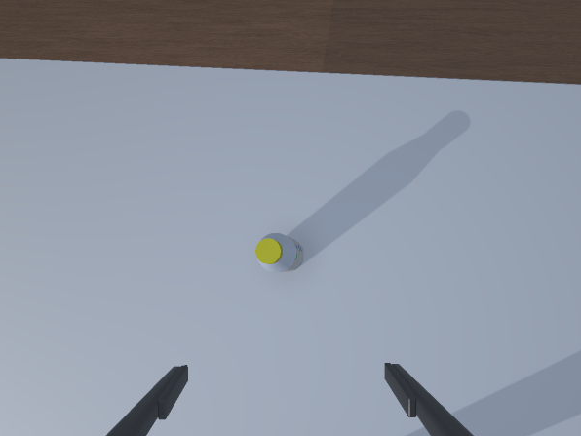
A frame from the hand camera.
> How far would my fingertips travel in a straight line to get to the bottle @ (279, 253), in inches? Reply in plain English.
The distance from the fingertips to the bottle @ (279, 253) is 11.1 in.
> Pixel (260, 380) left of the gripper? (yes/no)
Yes
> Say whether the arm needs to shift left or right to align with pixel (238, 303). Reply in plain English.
Relative to the gripper, pixel (238, 303) is on the left.
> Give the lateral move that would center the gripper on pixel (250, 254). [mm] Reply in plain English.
The side offset from the fingertips to pixel (250, 254) works out to 52 mm to the left.
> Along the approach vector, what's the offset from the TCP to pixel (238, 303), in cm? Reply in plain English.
Projected onto the approach axis, the distance from the fingertips to pixel (238, 303) comes to 41.5 cm.
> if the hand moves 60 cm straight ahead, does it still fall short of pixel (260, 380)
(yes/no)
No
